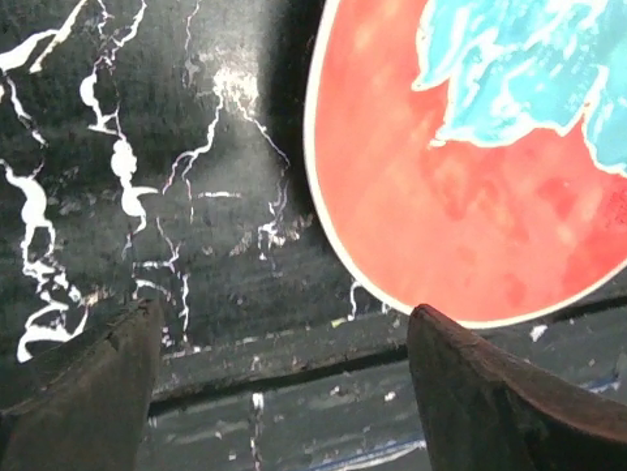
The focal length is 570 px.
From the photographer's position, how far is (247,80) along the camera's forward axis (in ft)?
0.656

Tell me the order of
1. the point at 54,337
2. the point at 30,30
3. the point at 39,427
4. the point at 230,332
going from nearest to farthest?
the point at 39,427
the point at 30,30
the point at 54,337
the point at 230,332

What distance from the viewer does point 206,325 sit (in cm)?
24.1

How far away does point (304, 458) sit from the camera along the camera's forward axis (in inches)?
12.05

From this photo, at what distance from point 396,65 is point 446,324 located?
0.113 meters

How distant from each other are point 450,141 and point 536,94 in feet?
0.140

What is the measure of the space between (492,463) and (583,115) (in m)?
0.208

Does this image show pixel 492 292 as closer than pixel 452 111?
No

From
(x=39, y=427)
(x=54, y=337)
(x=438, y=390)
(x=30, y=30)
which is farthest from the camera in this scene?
(x=54, y=337)

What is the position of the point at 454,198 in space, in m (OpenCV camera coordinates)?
(0.060, -0.015, 0.243)

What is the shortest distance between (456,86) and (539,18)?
0.133 feet

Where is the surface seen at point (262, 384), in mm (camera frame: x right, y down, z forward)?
(-25, 72, 273)

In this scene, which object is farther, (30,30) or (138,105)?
(138,105)

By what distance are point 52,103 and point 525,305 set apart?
21.9 cm

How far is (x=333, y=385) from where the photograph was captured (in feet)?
0.957

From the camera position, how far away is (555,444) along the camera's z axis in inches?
2.63

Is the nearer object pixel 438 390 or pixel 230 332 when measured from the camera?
pixel 438 390

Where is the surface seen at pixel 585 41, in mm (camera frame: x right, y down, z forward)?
(111, -79, 234)

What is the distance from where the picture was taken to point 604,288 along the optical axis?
341mm

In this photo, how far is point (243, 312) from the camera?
24.5cm

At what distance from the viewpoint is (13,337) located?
0.210 m

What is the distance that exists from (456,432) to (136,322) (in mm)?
71

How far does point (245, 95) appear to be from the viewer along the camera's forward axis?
0.664ft
